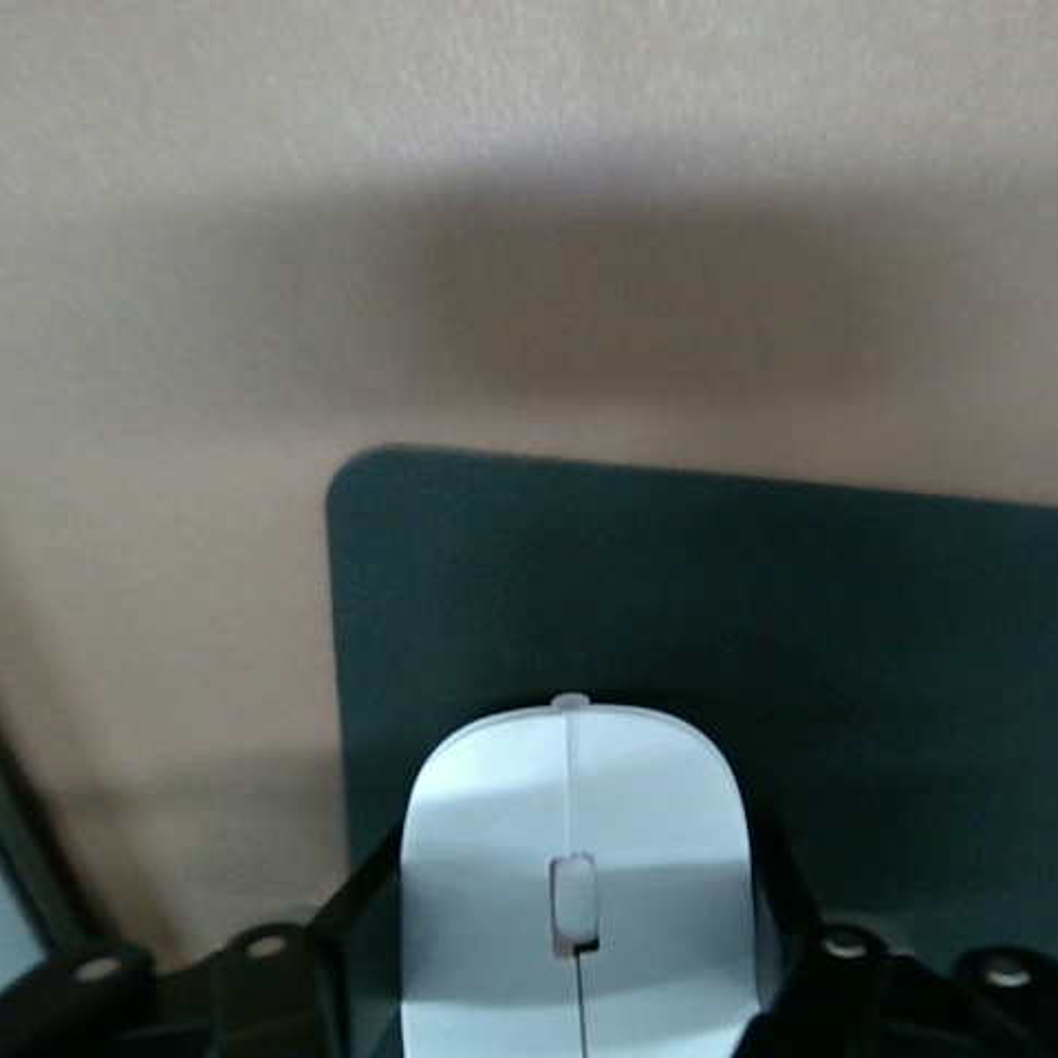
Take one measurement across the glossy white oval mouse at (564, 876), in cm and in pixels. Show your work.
Physical span ≈ 5.4 cm
Edge pixels: (402, 876), (750, 876)
Apparent span = 750 − 402 = 348 px
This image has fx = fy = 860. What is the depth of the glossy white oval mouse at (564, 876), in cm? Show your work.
Distance from the camera = focal length × physical span ÷ apparent span = 860 × 5.4 ÷ 348 = 13.3 cm
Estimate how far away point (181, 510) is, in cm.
12.9
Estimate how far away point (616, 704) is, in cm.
14.0
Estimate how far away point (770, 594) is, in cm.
13.2
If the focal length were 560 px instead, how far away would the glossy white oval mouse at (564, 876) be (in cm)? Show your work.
Distance from the camera = focal length × physical span ÷ apparent span = 560 × 5.4 ÷ 348 = 8.7 cm
